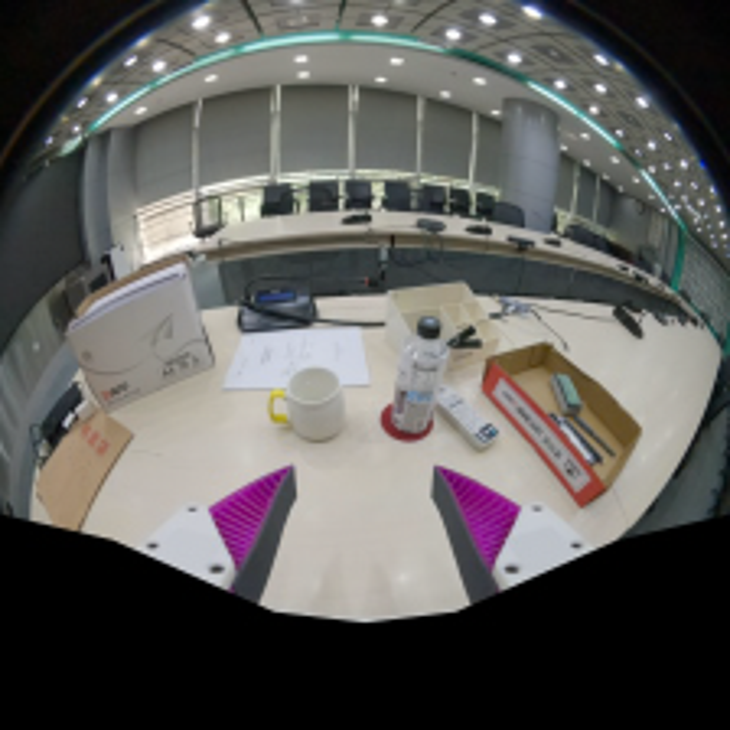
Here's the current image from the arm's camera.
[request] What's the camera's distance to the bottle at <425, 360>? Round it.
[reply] roughly 14 in
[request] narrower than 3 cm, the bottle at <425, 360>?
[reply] no
